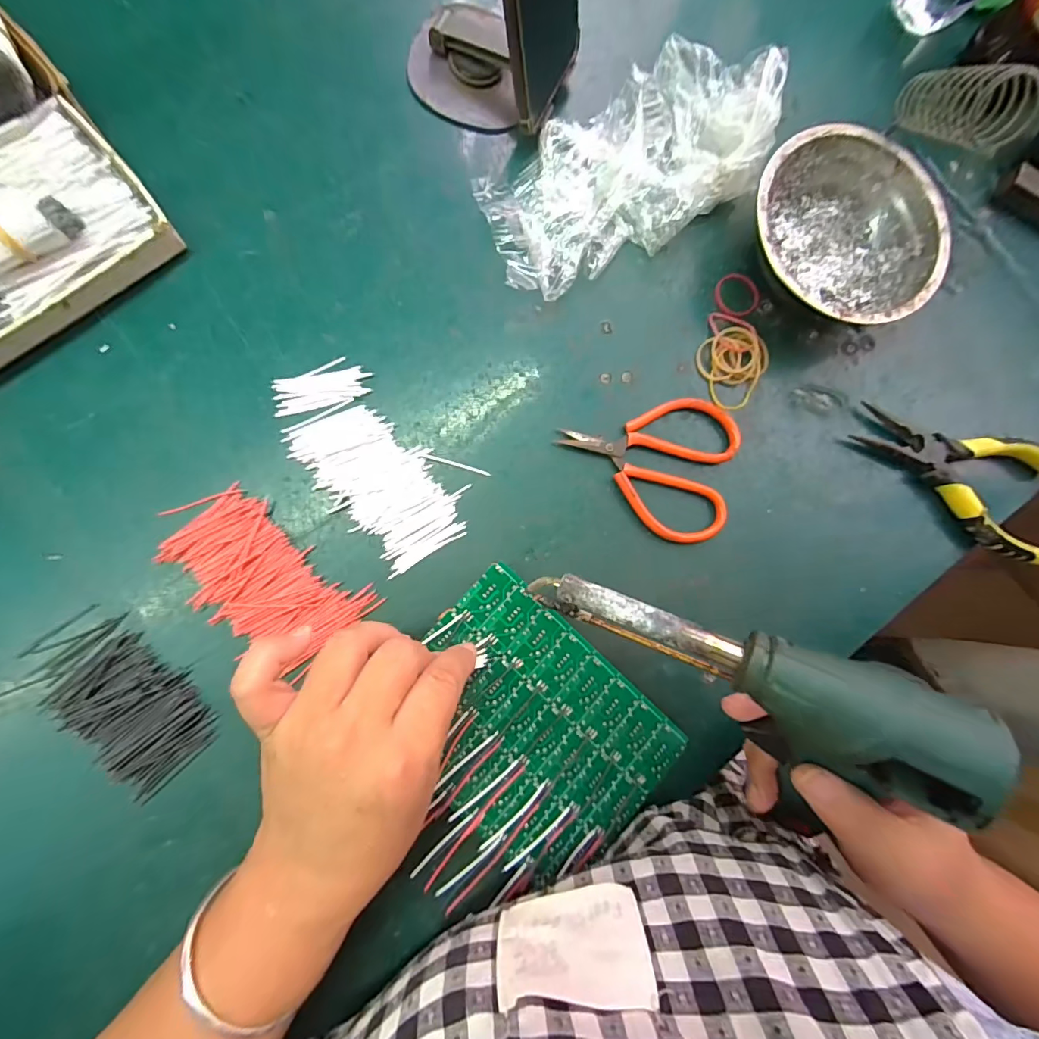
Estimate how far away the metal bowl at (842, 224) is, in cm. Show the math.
Endpoints: (850, 123), (852, 326)
Real span ≈ 13.3 cm
Span in the image = √((852 - 850)² + (326 - 123)²) = 203 px
Focal length ≈ 460 px
Depth = focal length × real span / span in the image = 460 × 13.3 / 203 = 30.1 cm
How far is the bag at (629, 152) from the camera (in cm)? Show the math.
Endpoints: (502, 257), (788, 53)
Real span ≈ 22.0 cm
Span in the image = √((788 - 502)² + (257 - 53)²) = 351 px
Depth = focal length × real span / span in the image = 460 × 22.0 / 351 = 28.8 cm
